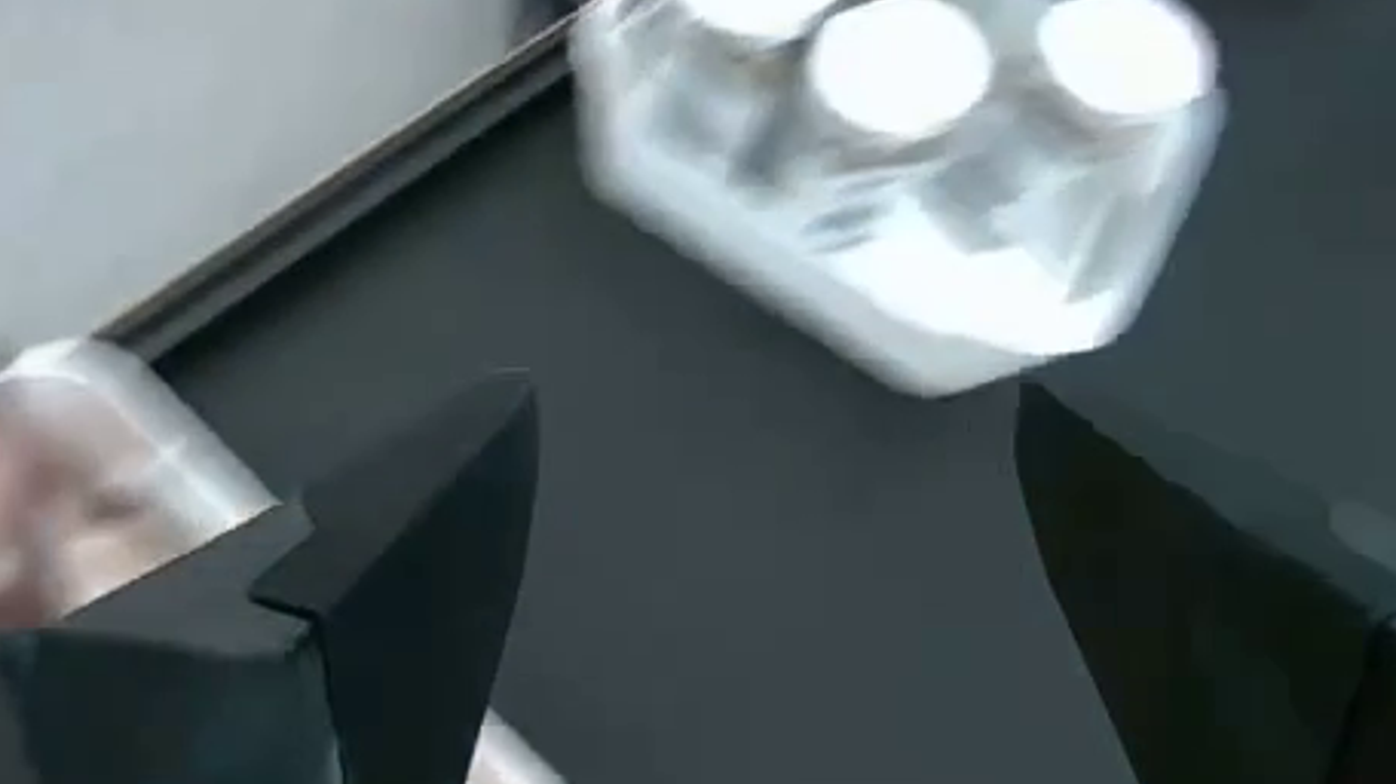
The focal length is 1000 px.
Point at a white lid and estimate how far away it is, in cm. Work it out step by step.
Location: (898, 68)
Edges: (844, 121), (955, 10)
Size in pixels = √((955 - 844)² + (121 - 10)²) = 157 px
Real size ≈ 4.7 cm
Distance from the camera = focal length × real size / size in pixels = 1000 × 4.7 / 157 = 29.9 cm
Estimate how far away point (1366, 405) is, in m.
0.400
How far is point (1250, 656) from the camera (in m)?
0.069
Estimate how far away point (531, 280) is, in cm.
36.3
